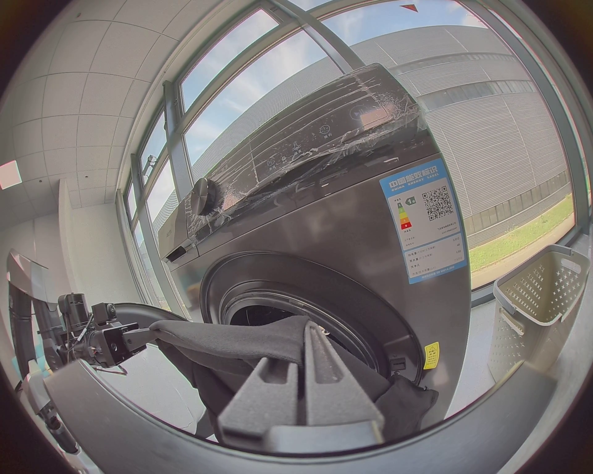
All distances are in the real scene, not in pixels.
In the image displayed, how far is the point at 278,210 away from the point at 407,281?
0.162 m

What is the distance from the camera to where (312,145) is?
147mm

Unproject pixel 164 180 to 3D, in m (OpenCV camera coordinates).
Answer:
(-1.648, -0.694, 1.574)

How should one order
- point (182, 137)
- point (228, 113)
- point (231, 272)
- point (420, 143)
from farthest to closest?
point (182, 137)
point (228, 113)
point (231, 272)
point (420, 143)

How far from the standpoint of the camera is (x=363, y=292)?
167 millimetres

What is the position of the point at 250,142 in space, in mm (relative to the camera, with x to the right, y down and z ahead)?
(-61, -124, 187)

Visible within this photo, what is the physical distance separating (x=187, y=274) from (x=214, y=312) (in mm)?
104

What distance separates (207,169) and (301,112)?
1348 mm

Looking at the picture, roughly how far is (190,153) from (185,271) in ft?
4.914

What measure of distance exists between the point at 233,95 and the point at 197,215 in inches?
53.85

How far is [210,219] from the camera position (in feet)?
0.749

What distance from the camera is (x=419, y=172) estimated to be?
119mm

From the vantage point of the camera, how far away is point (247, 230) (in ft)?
0.686

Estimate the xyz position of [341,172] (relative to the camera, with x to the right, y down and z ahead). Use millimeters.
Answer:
(43, -63, 147)

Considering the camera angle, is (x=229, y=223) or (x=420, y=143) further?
(x=229, y=223)

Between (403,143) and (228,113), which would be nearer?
(403,143)

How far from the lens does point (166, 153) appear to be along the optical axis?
4.648ft

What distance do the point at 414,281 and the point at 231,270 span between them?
0.847 feet

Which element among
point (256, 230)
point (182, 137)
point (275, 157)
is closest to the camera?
point (275, 157)

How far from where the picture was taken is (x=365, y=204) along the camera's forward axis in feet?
0.478

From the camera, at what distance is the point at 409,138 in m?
0.115

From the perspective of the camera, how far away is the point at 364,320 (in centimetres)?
17.9

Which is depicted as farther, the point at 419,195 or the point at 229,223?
the point at 229,223
